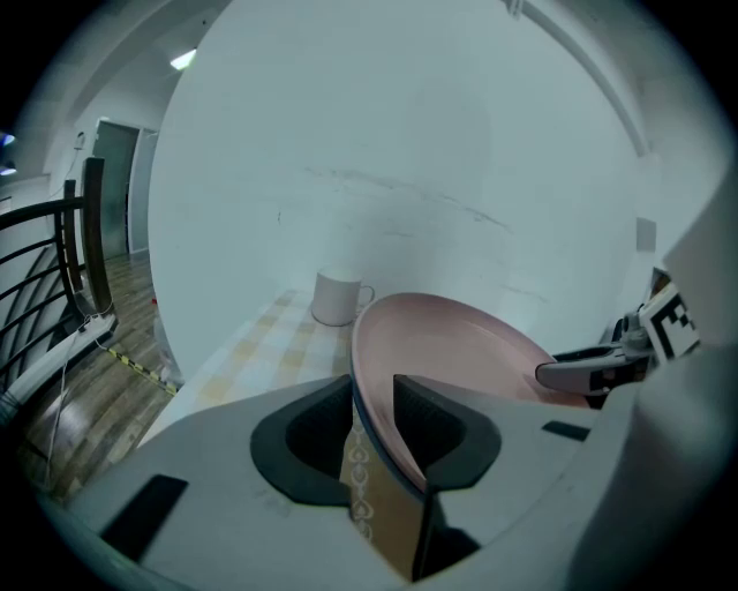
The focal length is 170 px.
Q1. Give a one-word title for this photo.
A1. Gripping

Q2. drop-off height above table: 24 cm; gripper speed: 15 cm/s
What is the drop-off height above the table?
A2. 24 cm

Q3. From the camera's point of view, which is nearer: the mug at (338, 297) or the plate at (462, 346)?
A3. The plate.

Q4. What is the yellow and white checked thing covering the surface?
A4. a tablecloth

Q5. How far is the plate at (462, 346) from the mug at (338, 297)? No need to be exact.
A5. 203 millimetres.

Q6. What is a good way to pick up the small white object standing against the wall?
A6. by its handle

